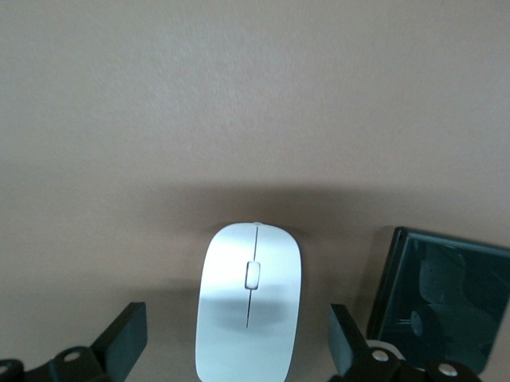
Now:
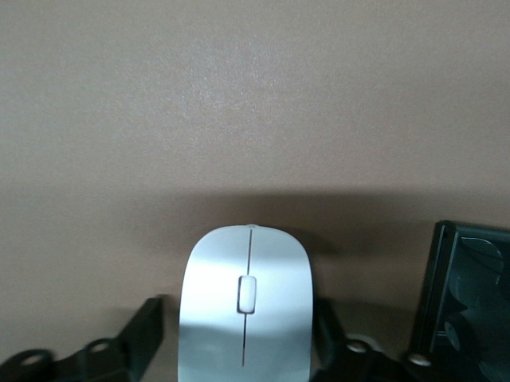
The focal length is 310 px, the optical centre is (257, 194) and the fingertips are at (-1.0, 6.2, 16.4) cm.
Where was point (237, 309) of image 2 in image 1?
[245, 286]
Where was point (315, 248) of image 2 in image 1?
[304, 244]
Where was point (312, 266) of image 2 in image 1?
[302, 258]
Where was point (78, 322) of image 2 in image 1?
[96, 293]
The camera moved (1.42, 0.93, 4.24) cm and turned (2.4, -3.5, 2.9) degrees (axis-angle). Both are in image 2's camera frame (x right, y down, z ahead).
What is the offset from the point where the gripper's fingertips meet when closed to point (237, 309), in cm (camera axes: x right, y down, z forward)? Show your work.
Match in image 1: (245, 286)
Lens distortion: small
Without the rotation = (245, 286) rotated by (-2.4, 3.5, -2.9) degrees = (269, 300)
Disparity in x = 269 − 237 = 32 px
Pixels from centre = 269 − 257 = 12 px
Depth = (focal length × move right − pixels from centre × move ahead) / disparity = (310 × 1.42 − 12 × 4.24) / 32 = (440.2 − 50.88) / 32 = 389.32 / 32 = 12.2 cm
Right of the camera = (x − centre x) × depth / focal length = (237 − 257) × 12.2 / 310 = -0.8 cm
Down from the camera = (y − centre y) × depth / focal length = (309 − 194) × 12.2 / 310 = 4.5 cm
From the fingertips = (right, down, depth) − fingertips = (-0.8, 4.5, 12.2) − (-1.0, 6.2, 16.4) = (0.2, -1.7, -4.2) cm
Between the fingers? no
